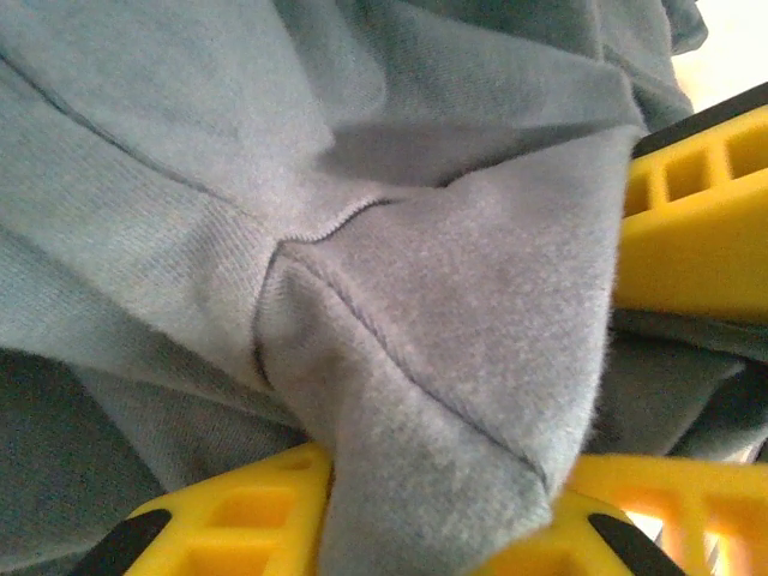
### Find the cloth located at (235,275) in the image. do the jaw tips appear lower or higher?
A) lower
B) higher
A

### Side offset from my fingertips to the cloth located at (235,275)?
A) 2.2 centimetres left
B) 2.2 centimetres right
A

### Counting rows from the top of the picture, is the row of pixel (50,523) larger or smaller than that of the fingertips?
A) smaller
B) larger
B

